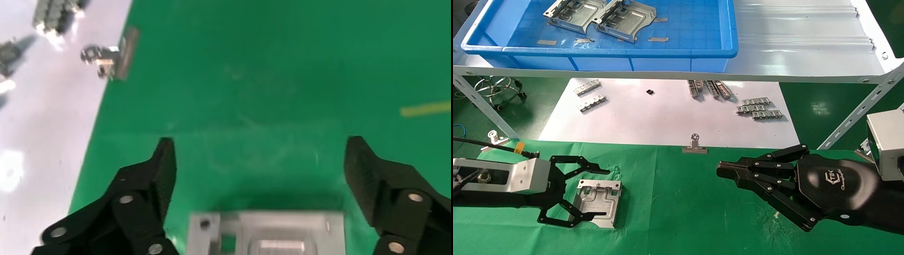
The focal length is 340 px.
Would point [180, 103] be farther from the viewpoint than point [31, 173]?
No
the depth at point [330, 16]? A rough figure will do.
Approximately 36 cm
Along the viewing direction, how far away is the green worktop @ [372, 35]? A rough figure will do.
Approximately 34 cm
